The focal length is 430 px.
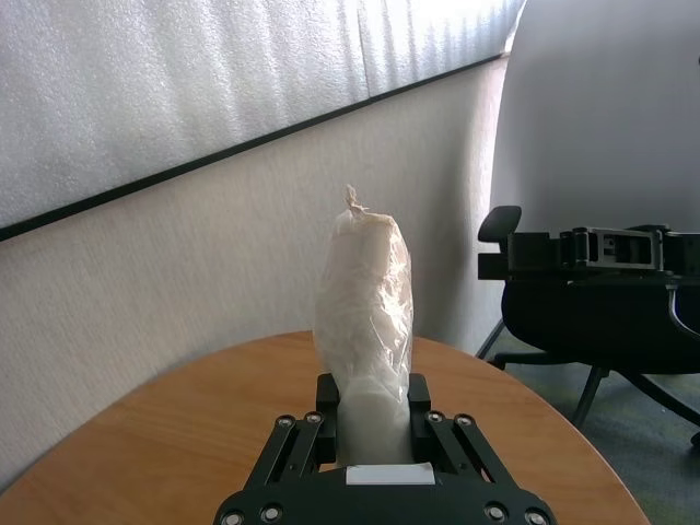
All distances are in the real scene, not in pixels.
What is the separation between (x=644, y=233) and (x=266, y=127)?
1.724 ft

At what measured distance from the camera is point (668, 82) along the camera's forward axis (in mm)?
983

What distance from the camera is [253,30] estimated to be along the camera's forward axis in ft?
1.880

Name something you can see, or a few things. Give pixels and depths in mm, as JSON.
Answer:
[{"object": "black office chair", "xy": [613, 328], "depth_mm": 940}]

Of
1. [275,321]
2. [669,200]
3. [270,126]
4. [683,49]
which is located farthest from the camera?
[669,200]

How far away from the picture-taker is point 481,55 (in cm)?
111.8

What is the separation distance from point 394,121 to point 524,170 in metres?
0.550

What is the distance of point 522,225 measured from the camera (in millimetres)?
1313

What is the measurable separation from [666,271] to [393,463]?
0.174 metres

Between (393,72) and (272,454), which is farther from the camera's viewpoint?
(393,72)

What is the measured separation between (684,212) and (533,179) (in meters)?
0.370

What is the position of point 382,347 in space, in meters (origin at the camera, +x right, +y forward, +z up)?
(0.014, 0.164, -0.031)

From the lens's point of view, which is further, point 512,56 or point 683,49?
point 512,56

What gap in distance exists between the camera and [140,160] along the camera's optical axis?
1.610 ft

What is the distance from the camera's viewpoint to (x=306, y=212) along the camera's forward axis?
2.461 feet

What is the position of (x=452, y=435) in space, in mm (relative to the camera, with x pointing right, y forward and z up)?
(34, 134, -53)

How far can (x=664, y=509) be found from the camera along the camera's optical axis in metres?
1.063

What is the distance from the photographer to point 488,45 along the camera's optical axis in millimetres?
1133
